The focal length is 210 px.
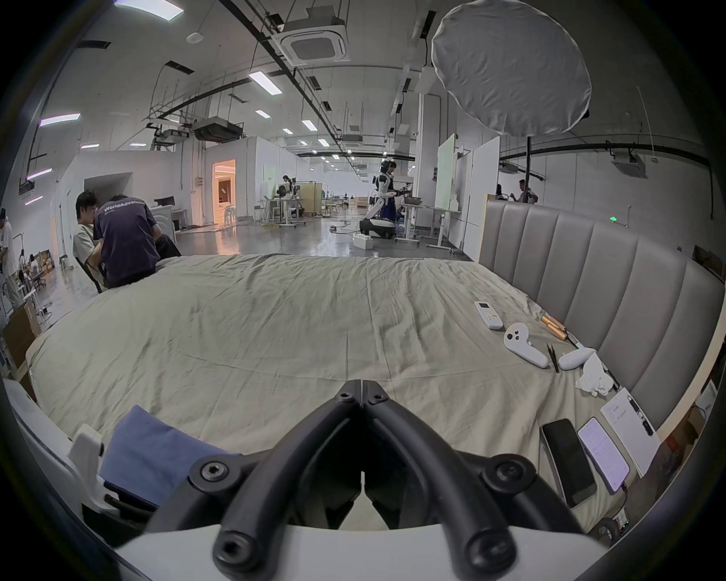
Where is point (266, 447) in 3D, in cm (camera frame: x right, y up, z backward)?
(-12.5, -20.3, -21.3)

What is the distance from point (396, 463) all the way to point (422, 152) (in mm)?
6116

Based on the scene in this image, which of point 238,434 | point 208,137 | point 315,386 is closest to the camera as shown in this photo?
point 238,434

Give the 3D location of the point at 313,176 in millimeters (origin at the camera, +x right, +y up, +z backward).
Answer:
(-1630, 3776, -6311)

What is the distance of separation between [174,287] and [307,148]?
7446mm

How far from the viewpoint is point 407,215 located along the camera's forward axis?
14.291ft

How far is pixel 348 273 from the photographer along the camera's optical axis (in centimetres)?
81.1

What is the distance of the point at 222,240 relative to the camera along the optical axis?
3999 millimetres

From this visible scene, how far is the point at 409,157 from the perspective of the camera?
230.66 inches

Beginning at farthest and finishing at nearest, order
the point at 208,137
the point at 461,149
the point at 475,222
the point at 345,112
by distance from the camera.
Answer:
the point at 345,112 > the point at 208,137 > the point at 461,149 > the point at 475,222

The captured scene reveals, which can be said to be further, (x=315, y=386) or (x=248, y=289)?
(x=248, y=289)

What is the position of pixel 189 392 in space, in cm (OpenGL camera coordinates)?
(-29.2, -17.1, -25.7)

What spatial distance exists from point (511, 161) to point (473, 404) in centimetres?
983.9

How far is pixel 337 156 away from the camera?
600.4 centimetres

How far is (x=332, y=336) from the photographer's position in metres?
0.451

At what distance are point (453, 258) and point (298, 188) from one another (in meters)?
5.123

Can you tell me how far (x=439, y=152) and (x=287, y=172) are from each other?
486.4 cm

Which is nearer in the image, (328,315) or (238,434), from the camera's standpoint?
(238,434)

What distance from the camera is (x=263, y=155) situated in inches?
218.66

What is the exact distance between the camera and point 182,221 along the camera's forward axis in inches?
198.99

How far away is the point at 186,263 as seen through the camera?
890 millimetres

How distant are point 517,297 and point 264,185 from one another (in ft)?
24.176

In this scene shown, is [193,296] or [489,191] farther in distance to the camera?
[489,191]
